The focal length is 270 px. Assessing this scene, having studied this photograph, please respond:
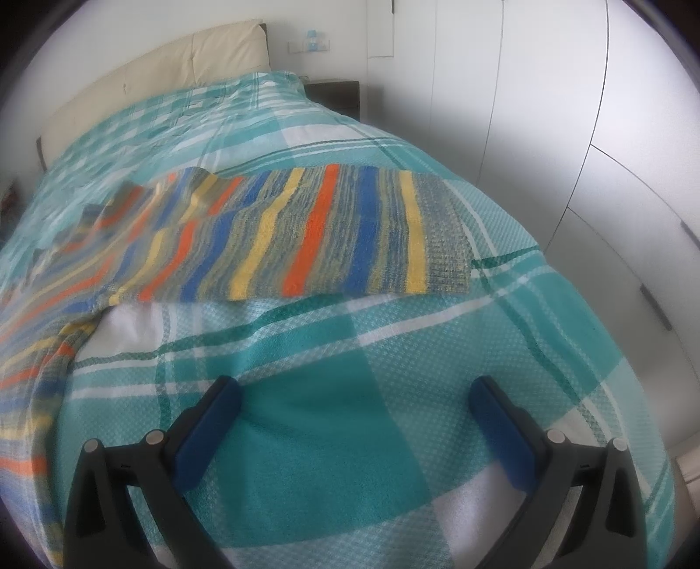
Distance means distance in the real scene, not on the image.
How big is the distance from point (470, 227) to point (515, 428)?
13.0cm

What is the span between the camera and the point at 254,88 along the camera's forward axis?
0.820m

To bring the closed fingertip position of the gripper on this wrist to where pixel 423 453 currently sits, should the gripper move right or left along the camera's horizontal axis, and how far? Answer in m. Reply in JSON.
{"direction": "right", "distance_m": 0.023}

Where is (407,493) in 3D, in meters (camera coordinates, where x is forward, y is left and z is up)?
(0.071, -0.018, -0.062)

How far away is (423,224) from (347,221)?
0.044 metres

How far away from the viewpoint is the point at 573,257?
0.591 meters

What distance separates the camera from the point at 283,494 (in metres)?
0.071

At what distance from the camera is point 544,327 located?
0.109 meters

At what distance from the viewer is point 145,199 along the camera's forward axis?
0.192 m

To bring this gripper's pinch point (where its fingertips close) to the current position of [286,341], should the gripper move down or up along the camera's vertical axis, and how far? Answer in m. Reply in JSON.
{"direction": "up", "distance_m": 0.020}

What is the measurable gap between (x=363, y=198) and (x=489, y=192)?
929mm

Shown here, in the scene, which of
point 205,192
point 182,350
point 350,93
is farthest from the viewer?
point 350,93

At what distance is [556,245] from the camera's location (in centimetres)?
64.6

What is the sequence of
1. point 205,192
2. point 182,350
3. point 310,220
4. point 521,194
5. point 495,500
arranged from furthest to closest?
point 521,194 → point 205,192 → point 310,220 → point 182,350 → point 495,500

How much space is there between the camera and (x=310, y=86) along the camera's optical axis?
1.008 metres

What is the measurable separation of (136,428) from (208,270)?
3.59 inches

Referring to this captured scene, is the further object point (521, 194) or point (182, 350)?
point (521, 194)

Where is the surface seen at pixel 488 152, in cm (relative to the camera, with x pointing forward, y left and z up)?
(77.0, -48.6, 53.5)

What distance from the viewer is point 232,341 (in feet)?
0.363

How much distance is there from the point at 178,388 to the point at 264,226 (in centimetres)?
9.8

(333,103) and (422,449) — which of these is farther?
(333,103)

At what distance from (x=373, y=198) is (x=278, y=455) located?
5.78 inches

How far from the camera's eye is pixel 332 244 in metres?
0.135

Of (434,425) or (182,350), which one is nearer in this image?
(434,425)

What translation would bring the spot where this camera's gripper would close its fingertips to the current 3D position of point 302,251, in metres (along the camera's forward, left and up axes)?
(0.004, 0.027, 0.062)

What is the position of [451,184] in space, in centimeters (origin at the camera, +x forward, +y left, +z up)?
(18.5, -7.6, 9.0)

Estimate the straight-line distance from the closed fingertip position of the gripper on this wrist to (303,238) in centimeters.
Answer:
7.5
